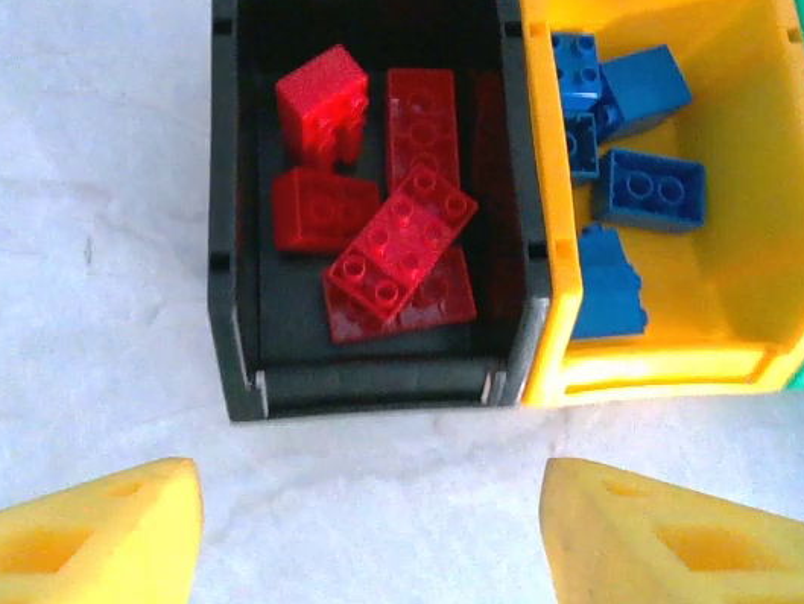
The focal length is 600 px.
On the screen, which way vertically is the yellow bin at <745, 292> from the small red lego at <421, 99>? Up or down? Down.
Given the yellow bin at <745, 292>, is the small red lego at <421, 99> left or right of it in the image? Left.
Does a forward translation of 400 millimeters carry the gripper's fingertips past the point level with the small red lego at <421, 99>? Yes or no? Yes.
